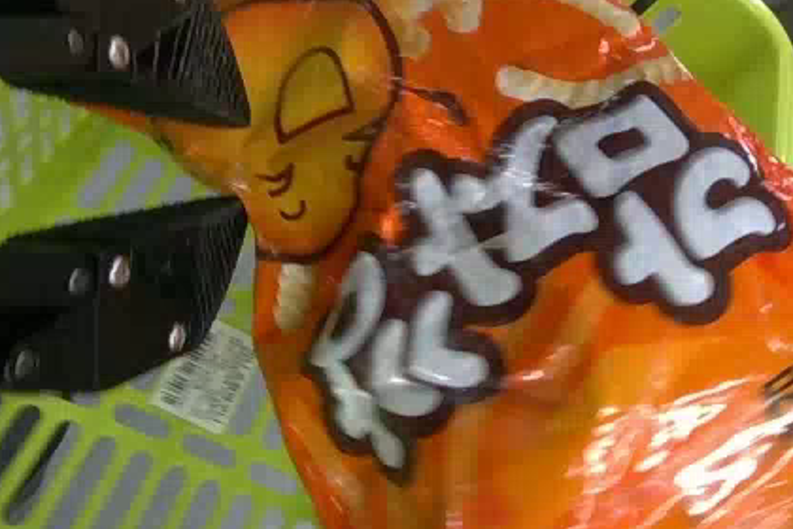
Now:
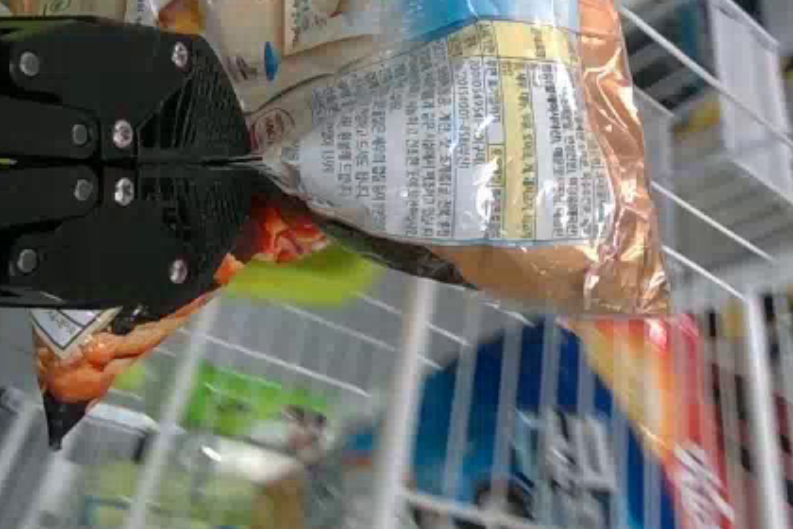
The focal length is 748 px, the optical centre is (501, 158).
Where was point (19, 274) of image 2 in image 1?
on the gripper
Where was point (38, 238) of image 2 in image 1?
on the gripper
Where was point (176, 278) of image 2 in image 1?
on the gripper
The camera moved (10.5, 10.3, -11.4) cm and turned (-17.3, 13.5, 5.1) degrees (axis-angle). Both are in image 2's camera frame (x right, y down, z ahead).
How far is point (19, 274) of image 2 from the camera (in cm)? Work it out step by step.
Match in image 1: it moves with the camera, so can't triangulate
Estimated depth ~ 11.2 cm
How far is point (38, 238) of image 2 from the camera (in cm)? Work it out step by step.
Match in image 1: it moves with the camera, so can't triangulate
Estimated depth ~ 11.4 cm
